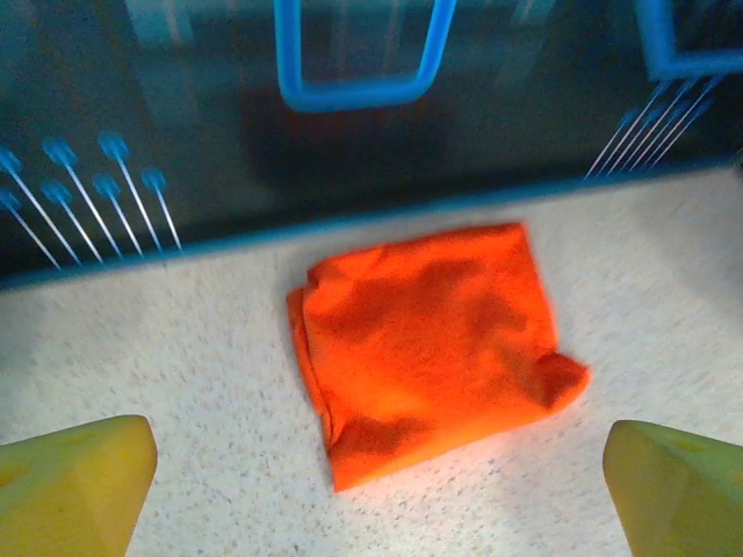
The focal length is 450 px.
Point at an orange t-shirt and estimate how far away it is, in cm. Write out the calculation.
Position in the image: (437, 341)
Endpoints: (306, 385), (547, 297)
Size in pixels = sqrt((547 - 306)^2 + (385 - 297)^2) = 257 px
Actual size: about 23.5 cm
Distance from the camera = focal length * actual size / size in pixels = 450 * 23.5 / 257 = 41.1 cm
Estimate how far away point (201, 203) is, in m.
0.416
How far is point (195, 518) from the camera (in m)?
0.331
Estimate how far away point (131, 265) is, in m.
0.434
